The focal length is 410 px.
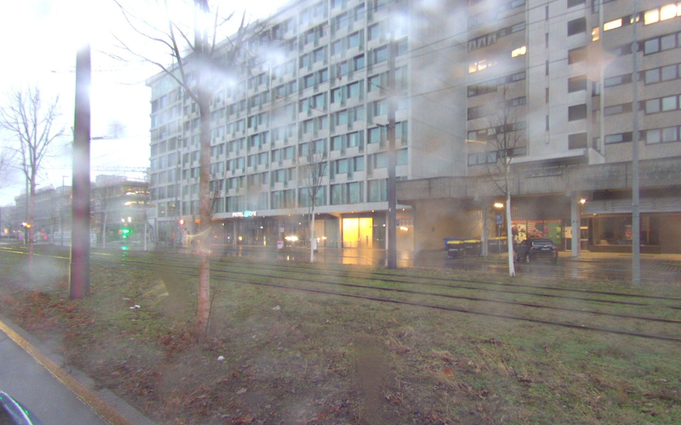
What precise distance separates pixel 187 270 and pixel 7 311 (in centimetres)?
802

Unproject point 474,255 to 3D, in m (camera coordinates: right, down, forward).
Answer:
(10.46, 3.27, 31.29)

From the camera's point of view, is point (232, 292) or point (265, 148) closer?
point (232, 292)

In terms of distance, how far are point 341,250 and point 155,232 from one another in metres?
48.2

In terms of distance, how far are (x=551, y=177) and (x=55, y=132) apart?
3057 cm

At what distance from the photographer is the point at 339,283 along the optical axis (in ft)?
38.4

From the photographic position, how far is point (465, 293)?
940 cm

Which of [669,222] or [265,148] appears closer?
[669,222]

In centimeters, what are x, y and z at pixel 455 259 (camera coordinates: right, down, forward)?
(898, 355, 3136)

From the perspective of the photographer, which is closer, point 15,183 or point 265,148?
point 15,183

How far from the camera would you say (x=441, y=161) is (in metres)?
45.4

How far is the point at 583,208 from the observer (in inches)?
1386

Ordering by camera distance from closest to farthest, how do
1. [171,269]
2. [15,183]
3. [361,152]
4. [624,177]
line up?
[171,269], [15,183], [624,177], [361,152]

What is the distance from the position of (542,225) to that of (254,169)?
39.0 metres

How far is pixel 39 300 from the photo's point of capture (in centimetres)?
836

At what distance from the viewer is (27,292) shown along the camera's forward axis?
9867mm

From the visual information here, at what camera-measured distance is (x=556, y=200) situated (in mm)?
36697

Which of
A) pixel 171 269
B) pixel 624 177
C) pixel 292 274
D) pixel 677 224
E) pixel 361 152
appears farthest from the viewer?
pixel 361 152

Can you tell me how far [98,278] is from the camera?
43.3 ft

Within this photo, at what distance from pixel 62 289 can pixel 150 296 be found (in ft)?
9.88

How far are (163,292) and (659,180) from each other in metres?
30.0

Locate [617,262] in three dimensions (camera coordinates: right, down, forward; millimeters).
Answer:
(17862, 3162, 25591)

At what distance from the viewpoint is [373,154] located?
4411 centimetres
